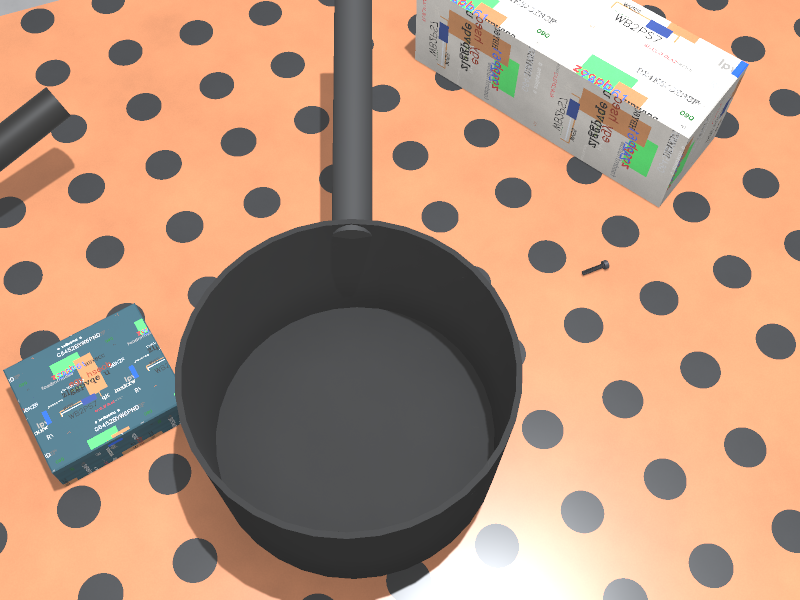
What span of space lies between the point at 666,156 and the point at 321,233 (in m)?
0.22

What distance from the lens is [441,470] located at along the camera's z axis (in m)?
0.55

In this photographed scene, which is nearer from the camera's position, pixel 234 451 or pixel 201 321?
pixel 201 321

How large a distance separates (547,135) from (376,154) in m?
0.12

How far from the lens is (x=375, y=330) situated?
0.59 m

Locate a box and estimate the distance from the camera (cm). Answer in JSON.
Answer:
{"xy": [96, 394], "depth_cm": 55.0}

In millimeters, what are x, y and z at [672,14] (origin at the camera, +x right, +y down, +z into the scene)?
(198, -208, 720)

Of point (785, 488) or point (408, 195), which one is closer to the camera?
point (785, 488)

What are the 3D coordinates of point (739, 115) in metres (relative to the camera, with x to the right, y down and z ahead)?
(0.232, -0.126, 0.677)

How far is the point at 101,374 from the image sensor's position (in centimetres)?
55.6

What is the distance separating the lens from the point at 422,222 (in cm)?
63.5

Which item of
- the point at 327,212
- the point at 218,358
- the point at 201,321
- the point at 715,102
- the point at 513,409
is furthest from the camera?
the point at 327,212

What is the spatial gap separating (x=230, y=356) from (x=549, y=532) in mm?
203

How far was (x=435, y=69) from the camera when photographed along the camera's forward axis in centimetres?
69.1

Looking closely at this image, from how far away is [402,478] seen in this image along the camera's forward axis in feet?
1.81

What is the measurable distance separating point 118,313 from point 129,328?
0.040ft

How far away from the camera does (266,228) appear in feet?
2.08

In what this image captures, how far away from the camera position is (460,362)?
0.58m
